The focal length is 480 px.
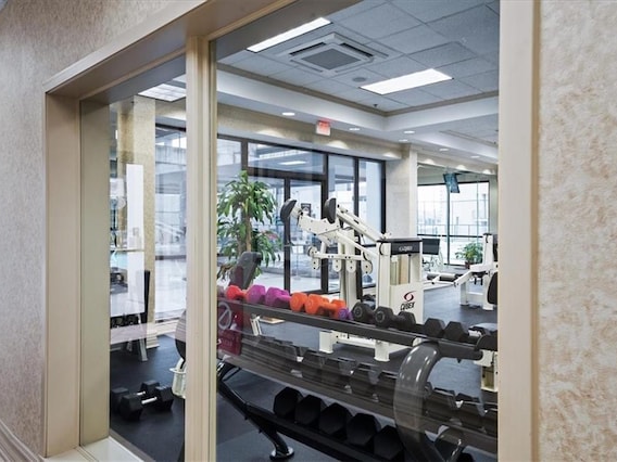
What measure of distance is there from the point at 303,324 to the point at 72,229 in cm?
182

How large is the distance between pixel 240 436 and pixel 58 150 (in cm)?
183

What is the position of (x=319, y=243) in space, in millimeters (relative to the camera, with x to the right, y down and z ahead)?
(130, 141, 5444)

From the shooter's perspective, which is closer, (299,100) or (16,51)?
(16,51)

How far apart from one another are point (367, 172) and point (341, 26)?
301cm

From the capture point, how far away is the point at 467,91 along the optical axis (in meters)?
2.92

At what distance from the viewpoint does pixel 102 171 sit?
2638 millimetres

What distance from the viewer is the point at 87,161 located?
2.58 m

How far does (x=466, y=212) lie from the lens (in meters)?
2.77

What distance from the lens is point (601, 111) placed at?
2.25ft

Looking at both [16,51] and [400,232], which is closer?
[16,51]

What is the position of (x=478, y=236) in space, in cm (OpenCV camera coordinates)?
(81, 3, 228)

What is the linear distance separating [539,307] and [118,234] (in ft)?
8.27

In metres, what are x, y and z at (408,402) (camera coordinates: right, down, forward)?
(0.45, 0.77, 2.14)

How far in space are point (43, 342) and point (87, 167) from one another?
0.92 metres

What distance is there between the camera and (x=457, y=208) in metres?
3.19

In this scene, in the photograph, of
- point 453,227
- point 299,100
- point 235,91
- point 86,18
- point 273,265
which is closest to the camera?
point 86,18

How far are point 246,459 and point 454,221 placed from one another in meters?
2.08

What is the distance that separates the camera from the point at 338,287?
202 inches

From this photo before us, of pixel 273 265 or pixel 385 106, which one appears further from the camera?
pixel 385 106

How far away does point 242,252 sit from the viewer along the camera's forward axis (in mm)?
3321

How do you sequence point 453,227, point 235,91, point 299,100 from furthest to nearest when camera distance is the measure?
1. point 299,100
2. point 453,227
3. point 235,91

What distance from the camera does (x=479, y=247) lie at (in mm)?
2188
